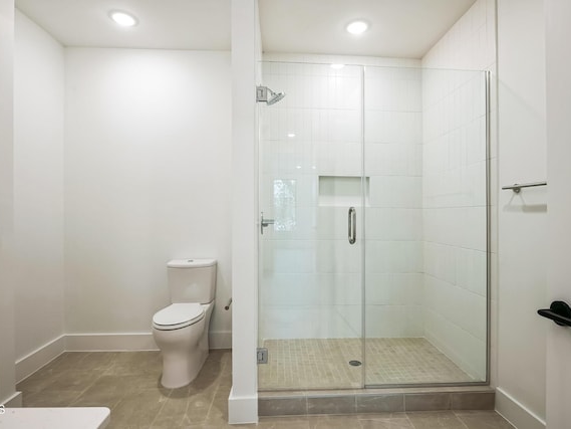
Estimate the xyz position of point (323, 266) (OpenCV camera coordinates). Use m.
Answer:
(0.31, 0.42, 2.38)

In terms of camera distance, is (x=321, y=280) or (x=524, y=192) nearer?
(x=524, y=192)

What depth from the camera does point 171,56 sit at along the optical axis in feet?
8.54

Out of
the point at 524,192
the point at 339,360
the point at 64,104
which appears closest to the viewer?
the point at 524,192

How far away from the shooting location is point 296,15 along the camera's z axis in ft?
7.01

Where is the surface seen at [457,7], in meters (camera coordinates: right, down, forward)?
(1.19, -1.44, 2.02)

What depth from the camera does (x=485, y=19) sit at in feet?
6.06

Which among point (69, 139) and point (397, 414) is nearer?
point (397, 414)

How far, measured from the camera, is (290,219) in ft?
7.45

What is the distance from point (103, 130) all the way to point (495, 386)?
136 inches

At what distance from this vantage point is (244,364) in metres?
1.68

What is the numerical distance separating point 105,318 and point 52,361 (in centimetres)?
45

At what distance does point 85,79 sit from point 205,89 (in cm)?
101

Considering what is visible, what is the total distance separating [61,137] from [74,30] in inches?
33.4

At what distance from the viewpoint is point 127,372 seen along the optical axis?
7.29 ft

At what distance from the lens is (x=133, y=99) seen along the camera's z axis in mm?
2596

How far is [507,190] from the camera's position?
5.51 ft

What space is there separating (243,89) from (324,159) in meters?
0.89

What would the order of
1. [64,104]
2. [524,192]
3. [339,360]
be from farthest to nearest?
[64,104] > [339,360] > [524,192]

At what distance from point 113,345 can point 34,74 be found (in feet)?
7.37

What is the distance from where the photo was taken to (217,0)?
6.60 ft

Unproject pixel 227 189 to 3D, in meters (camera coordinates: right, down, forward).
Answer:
(-0.51, -0.22, 2.62)
